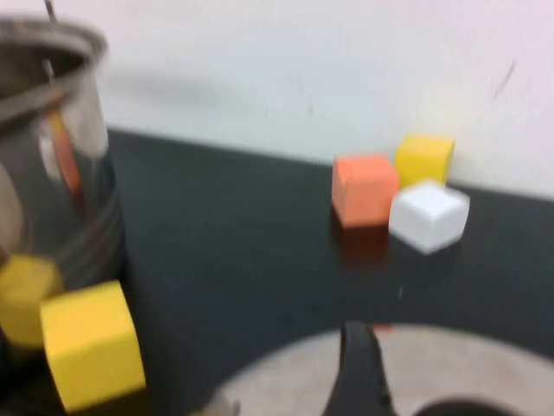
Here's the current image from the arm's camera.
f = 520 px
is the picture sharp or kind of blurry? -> kind of blurry
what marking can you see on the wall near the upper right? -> there's a faint dark diagonal scuff or scratch on it.
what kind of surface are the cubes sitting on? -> they're on a dark, slightly shiny flat surface.
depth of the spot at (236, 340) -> It's roughly 27.3 centimeters from the lens.
